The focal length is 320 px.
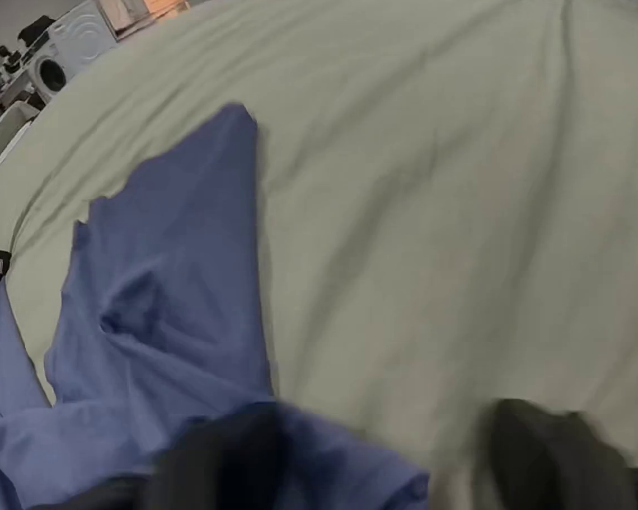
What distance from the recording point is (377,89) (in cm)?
19.2

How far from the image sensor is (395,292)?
116 mm

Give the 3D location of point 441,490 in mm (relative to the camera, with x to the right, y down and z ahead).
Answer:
(35, 75, 77)

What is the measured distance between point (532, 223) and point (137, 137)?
31.1 centimetres

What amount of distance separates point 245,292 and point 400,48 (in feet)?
0.742

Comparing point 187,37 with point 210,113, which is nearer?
point 210,113

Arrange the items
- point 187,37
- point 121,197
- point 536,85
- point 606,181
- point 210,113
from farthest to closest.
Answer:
point 187,37 → point 210,113 → point 121,197 → point 536,85 → point 606,181

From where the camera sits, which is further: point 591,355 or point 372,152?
point 372,152

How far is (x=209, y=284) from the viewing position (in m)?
0.143

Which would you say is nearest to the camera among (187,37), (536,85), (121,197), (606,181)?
(606,181)

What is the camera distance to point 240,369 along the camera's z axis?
0.397 ft

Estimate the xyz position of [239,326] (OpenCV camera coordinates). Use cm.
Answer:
(-3.3, 2.9, 12.9)

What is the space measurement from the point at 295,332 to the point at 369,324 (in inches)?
1.12

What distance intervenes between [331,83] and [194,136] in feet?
0.343

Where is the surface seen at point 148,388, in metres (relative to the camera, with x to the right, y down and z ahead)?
(-0.082, 0.060, 0.129)

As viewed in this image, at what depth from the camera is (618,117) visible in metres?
0.131

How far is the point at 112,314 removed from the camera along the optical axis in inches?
6.05

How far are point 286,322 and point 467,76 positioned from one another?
0.197 m

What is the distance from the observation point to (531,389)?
8.3cm

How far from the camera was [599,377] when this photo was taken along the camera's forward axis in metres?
0.075

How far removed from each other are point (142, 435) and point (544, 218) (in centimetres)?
20.4

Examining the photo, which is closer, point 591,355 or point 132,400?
point 591,355

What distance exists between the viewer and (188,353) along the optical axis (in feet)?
0.437
